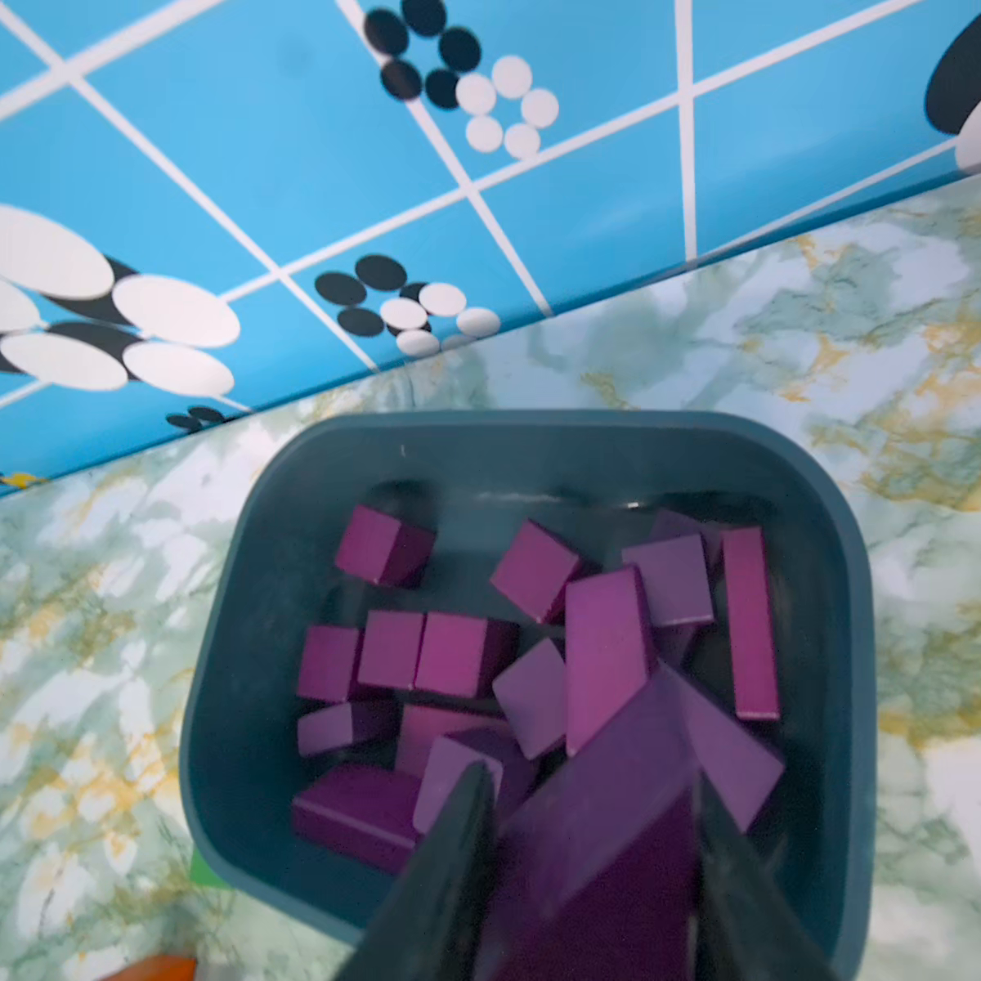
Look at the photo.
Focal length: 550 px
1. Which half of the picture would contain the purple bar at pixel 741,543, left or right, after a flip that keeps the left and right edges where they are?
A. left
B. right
B
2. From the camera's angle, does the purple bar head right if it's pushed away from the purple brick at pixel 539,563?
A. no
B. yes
B
